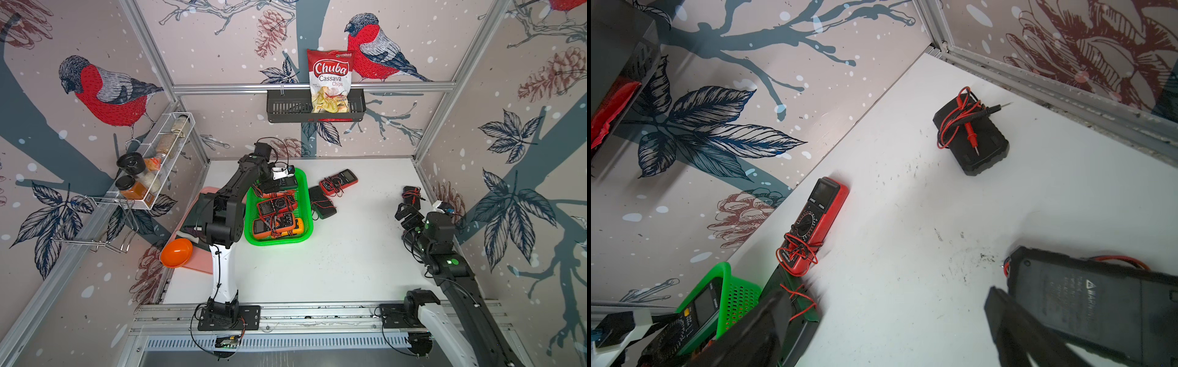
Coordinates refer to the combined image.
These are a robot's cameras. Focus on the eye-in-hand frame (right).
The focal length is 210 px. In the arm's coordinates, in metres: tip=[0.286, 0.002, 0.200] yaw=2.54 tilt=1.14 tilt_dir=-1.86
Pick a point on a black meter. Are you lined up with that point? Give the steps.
Black meter: at (1099, 301)
Going straight down, the gripper lands at: (981, 317)
Gap right in the picture ≈ 0.098 m
Gap up in the picture ≈ 0.007 m
Picture right, in the arm's axes = (cos(yaw), sin(yaw)) = (cos(2.54), sin(2.54)) = (-0.824, 0.566)
Picture up, in the arm's axes = (-sin(yaw), cos(yaw)) = (-0.566, -0.824)
Move = gap right × picture right + gap up × picture up = 0.098 × (-0.824, 0.566) + 0.007 × (-0.566, -0.824) = (-0.085, 0.050) m
Goal = tip + move = (0.286, 0.002) + (-0.085, 0.050) = (0.201, 0.052) m
Length of the move = √((-0.085)² + 0.050²) = 0.099 m
Lined up (within 0.02 m)? 0.099 ≥ 0.02, so no
